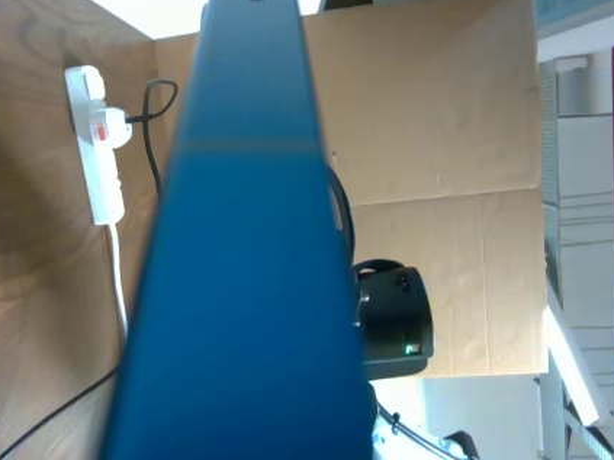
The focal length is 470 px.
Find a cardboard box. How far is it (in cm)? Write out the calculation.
Position in the image: (424, 61)
Endpoints: (416, 0), (475, 374)
Size in pixels = √((475 − 416)² + (374 − 0)²) = 379 px
Real size ≈ 79.2 cm
Distance from the camera = focal length × real size ÷ size in pixels = 470 × 79.2 ÷ 379 = 98.2 cm
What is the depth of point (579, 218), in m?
2.92
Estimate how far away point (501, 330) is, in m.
0.99
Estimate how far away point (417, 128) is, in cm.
95.2
